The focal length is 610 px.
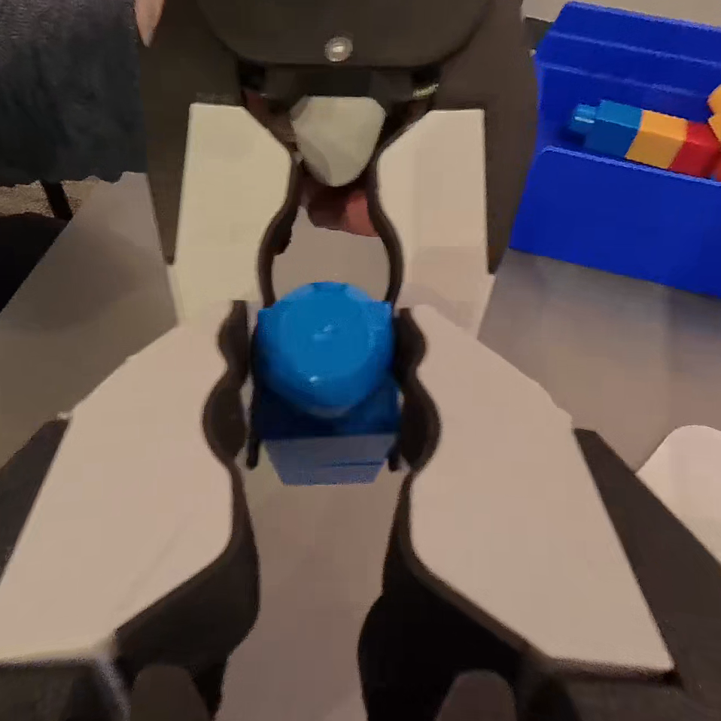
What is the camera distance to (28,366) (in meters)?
0.386

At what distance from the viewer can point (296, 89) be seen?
0.154 m

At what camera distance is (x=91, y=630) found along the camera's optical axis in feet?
0.202

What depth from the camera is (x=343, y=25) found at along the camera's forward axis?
14.5 centimetres

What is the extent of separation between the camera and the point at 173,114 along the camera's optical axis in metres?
0.148

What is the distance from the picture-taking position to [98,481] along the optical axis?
7.9 cm

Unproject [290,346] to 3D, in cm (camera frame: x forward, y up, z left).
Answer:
(11.5, 0.3, 1.4)

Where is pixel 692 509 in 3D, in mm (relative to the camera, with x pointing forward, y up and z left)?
(375, -88, -195)

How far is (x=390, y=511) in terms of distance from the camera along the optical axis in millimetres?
357

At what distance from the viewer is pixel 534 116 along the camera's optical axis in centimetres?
15.2

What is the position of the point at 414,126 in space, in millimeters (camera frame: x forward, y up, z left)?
(151, 58, -13)

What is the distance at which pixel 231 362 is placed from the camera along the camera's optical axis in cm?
10.4

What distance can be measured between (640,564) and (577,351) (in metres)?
0.386
